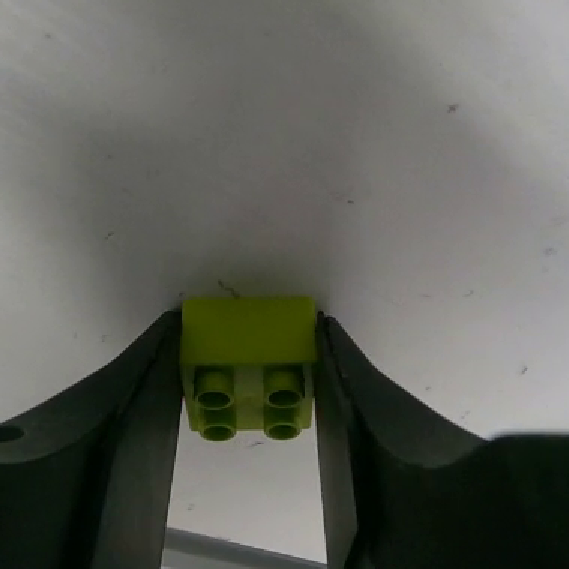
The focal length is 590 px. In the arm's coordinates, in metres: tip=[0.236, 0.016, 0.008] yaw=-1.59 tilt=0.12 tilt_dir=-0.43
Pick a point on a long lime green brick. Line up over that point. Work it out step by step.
Long lime green brick: at (248, 350)
Where the gripper would land: (251, 326)
Error right in the image ≈ -0.001 m
Error up in the image ≈ 0.008 m, after correcting for the viewing angle (in raw pixels, the point is below the landing spot)
Image right, in the arm's axes = (cos(yaw), sin(yaw)) = (cos(-1.59), sin(-1.59)) = (-0.019, -1.000)
Image up, in the arm's axes = (-sin(yaw), cos(yaw)) = (1.000, -0.019)
Move = error right * image right + error up * image up = -0.001 * (-0.019, -1.000) + 0.008 * (1.000, -0.019) = (0.008, 0.001) m
New position = tip + move = (0.236, 0.016) + (0.008, 0.001) = (0.244, 0.017) m
Length of the move = sqrt(0.008^2 + 0.001^2) = 0.008 m
Lined up already (within 0.02 m)? 0.008 < 0.02, so yes
